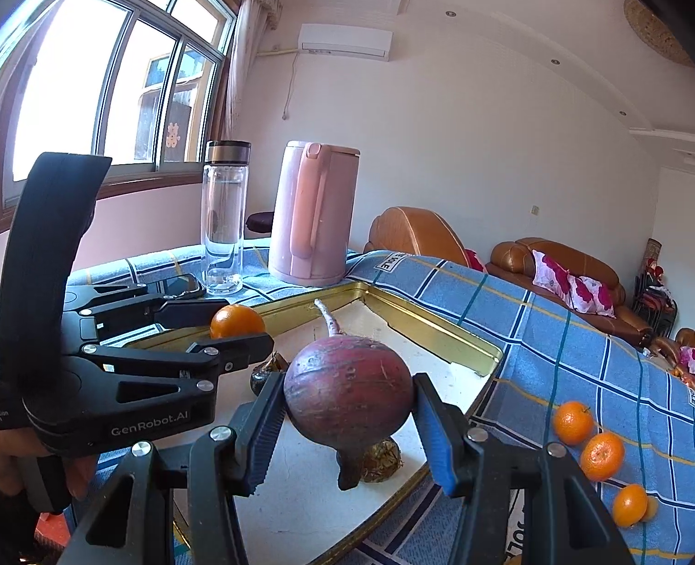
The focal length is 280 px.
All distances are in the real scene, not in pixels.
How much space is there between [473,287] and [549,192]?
283.4cm

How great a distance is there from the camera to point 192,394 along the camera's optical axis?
9.0 centimetres

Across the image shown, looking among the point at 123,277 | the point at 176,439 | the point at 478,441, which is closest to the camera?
the point at 478,441

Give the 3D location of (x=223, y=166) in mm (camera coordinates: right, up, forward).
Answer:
(-162, 156, 326)

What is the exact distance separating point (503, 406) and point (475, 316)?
0.159 metres

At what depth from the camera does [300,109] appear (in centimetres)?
215.4

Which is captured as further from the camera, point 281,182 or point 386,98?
point 386,98

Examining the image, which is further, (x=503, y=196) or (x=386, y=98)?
(x=503, y=196)

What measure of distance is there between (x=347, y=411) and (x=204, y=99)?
2.410m

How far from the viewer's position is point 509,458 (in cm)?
5.6

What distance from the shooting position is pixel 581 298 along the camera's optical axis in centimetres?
182.3

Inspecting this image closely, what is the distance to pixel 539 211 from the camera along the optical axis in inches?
92.68

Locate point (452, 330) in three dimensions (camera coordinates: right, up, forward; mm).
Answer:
(110, -49, 280)

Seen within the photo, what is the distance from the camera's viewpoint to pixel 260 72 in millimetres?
1988

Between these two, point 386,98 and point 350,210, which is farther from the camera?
point 386,98

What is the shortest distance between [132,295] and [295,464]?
0.514 feet

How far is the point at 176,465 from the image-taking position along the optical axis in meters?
0.057

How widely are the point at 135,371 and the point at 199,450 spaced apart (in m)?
0.060

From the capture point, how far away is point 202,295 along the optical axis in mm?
365

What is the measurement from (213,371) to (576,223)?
350.3 cm

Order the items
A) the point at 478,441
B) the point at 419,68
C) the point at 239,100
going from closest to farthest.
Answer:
the point at 478,441, the point at 239,100, the point at 419,68

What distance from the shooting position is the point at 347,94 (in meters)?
2.096

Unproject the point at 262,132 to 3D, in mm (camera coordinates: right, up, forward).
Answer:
(-762, 1374, 2230)
